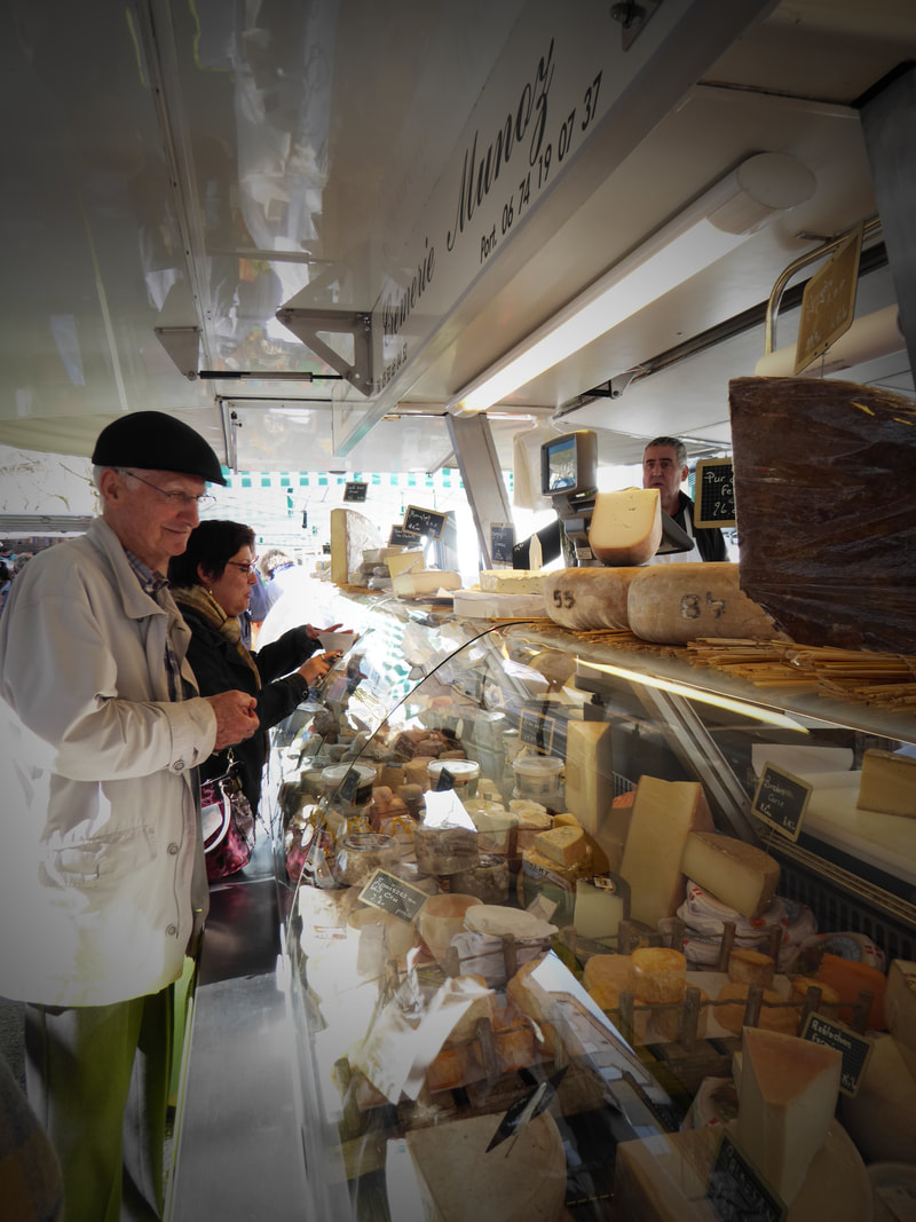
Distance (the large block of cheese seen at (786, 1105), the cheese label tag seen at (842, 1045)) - 4.0 in.
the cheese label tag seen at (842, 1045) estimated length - 3.5 in.
